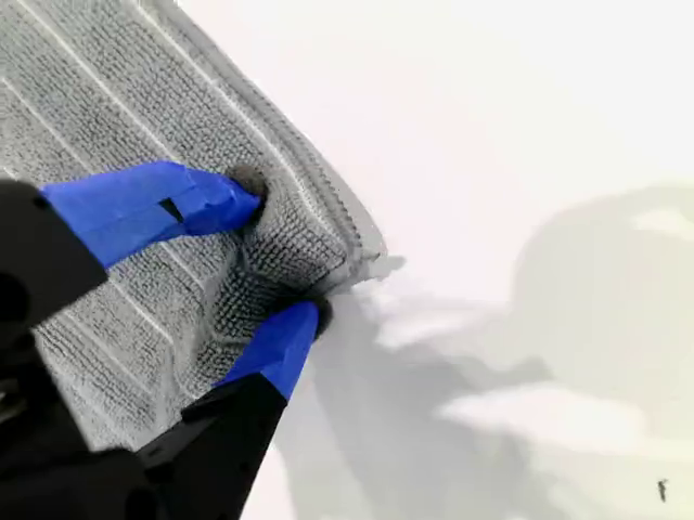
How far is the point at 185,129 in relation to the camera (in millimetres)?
149

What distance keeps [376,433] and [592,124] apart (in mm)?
108

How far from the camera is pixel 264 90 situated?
142 millimetres

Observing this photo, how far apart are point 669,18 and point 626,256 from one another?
5.4 centimetres

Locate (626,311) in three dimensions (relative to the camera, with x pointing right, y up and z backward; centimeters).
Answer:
(6.9, -1.3, -12.3)

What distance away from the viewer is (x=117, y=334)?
0.563 ft

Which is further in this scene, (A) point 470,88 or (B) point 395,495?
(B) point 395,495

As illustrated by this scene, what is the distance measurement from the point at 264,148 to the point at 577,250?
89 millimetres

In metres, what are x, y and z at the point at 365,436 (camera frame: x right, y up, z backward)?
(0.005, -0.057, -0.159)

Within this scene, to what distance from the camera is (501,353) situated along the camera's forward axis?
13.7cm

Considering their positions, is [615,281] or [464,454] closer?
[615,281]

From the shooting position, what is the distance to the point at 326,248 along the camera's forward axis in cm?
13.7

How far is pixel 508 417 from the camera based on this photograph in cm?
14.0

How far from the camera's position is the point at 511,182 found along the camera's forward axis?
0.416ft

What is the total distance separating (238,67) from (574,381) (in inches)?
5.05

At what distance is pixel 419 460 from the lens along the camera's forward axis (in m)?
0.15

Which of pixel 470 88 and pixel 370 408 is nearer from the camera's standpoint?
pixel 470 88

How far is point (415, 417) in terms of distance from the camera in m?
0.15

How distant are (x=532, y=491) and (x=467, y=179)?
9.2 cm

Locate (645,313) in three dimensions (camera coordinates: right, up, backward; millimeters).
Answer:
(73, -13, -121)

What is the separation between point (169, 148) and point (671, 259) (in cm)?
14.1
